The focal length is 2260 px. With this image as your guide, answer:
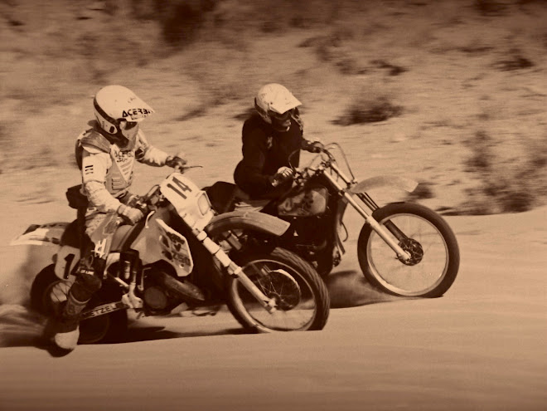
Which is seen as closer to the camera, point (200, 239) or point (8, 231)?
point (200, 239)

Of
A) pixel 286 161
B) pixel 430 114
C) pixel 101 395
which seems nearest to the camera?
pixel 101 395

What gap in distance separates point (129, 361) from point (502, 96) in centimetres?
1160

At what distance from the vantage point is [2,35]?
28.4 meters

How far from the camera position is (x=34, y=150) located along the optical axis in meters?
24.2

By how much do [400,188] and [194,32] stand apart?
14.2m

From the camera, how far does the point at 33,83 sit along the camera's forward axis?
26.9 m

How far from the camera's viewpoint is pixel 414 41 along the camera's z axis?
87.0ft

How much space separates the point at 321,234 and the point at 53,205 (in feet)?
23.2

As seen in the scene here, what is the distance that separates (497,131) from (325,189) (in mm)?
8727

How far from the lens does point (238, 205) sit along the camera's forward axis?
1453cm

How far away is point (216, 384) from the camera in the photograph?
1252 centimetres

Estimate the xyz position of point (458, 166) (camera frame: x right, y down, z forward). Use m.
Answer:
(1.77, -0.37, 21.53)

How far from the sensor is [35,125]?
996 inches

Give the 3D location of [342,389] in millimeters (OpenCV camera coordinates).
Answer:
(374, 995, 12195)

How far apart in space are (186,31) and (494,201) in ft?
30.0

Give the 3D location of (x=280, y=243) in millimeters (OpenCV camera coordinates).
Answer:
(45, 243, 14398)

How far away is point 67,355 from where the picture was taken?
1377 centimetres

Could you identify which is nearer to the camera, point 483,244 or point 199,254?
point 199,254

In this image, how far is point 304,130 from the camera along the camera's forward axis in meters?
23.2

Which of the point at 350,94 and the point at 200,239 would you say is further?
the point at 350,94

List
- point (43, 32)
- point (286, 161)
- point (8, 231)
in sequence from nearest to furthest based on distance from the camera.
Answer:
point (286, 161) < point (8, 231) < point (43, 32)

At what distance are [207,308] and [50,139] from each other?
1000 cm
